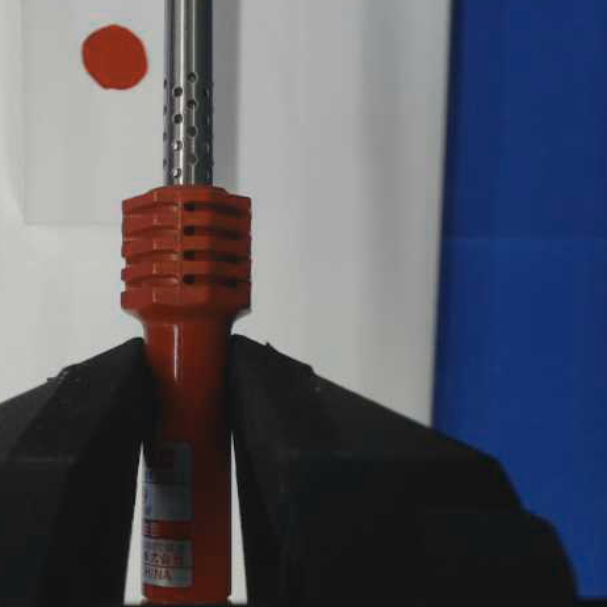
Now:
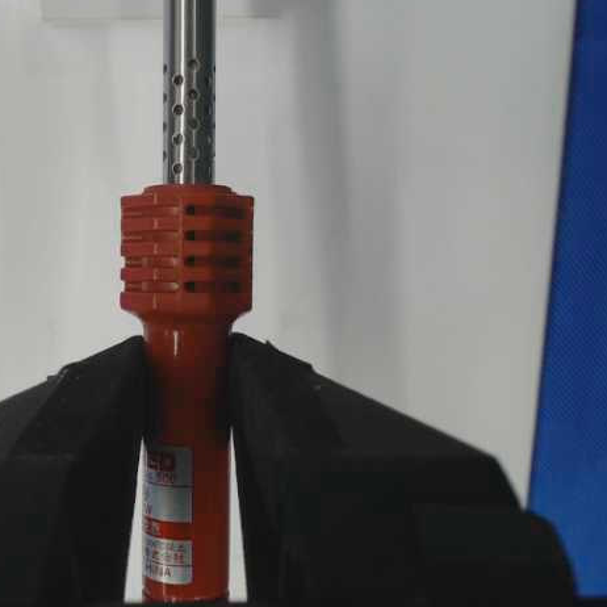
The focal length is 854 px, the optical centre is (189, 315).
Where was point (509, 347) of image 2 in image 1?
hidden
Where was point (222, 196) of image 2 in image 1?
on the gripper
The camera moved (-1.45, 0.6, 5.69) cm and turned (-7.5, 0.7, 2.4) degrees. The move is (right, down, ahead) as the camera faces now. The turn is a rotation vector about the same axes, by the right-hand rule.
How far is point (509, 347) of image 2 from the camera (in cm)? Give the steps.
Same point in image 1: hidden, so can't triangulate
Depth ≈ 25.6 cm
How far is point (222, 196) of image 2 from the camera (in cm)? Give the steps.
Same point in image 1: it moves with the camera, so can't triangulate
Depth ≈ 14.9 cm
